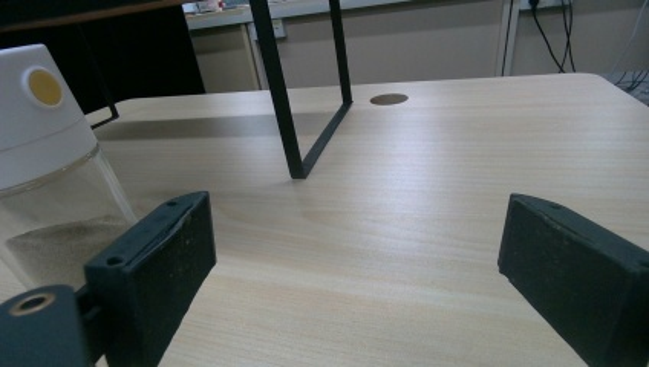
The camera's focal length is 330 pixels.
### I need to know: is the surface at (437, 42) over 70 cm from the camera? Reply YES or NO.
YES

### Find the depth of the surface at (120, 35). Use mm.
1124

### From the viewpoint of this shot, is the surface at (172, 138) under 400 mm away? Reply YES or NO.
NO

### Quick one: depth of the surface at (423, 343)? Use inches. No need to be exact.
7

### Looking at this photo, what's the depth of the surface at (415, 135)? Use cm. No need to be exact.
41

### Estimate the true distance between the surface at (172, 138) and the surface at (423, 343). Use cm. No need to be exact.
48

